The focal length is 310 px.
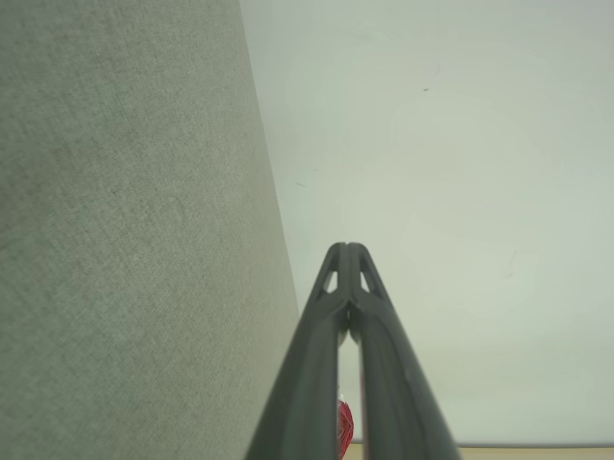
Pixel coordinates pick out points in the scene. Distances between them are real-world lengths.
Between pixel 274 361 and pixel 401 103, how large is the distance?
1.437ft

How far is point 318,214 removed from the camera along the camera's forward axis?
0.60m

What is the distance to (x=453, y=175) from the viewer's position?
52.3cm

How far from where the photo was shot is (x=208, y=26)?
27.2 cm

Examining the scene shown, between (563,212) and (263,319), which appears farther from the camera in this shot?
(563,212)

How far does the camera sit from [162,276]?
0.20 metres

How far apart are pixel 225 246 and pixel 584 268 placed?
0.67 m

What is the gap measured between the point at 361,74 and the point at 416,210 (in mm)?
251

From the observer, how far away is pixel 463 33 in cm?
44.9

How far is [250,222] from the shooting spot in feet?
1.14

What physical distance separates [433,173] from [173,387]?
48.9cm

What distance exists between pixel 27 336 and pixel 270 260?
29.7 cm

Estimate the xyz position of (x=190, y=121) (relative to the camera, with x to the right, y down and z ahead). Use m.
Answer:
(-0.084, -0.079, 0.236)

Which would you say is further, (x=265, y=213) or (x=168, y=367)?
(x=265, y=213)

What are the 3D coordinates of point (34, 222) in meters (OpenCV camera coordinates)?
(-0.109, -0.003, 0.131)

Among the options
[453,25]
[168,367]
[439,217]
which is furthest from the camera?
[439,217]

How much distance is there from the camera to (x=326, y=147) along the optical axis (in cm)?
55.5

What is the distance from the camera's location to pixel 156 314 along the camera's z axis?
0.19m

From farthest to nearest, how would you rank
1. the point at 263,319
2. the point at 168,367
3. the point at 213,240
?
the point at 263,319 → the point at 213,240 → the point at 168,367

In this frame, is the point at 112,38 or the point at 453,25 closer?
the point at 112,38

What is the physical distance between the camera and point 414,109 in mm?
499

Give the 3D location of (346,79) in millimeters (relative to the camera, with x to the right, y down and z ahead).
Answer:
(66, -251, 525)

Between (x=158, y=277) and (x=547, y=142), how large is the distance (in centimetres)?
57.8
